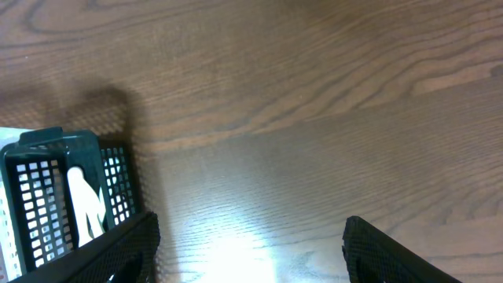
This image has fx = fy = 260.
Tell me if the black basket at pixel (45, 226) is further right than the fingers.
no

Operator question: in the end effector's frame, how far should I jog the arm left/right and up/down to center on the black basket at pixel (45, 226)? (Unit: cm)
The alignment correction needed for the black basket at pixel (45, 226) in the end effector's frame is 27.8 cm left and 17.9 cm down.

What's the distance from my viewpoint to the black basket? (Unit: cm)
The depth at the black basket is 34.4 cm.

